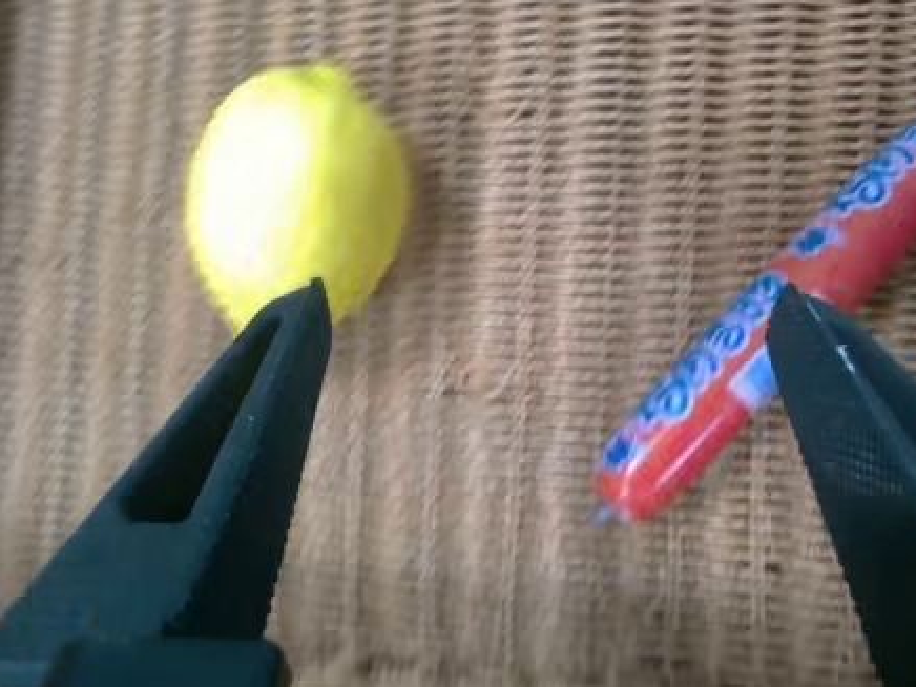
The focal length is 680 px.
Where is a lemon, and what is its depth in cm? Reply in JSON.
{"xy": [297, 190], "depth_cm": 19.6}
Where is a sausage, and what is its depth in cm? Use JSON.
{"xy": [715, 381], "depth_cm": 20.6}
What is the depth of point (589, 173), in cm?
25.0
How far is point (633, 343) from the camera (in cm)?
24.4
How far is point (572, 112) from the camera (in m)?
0.252
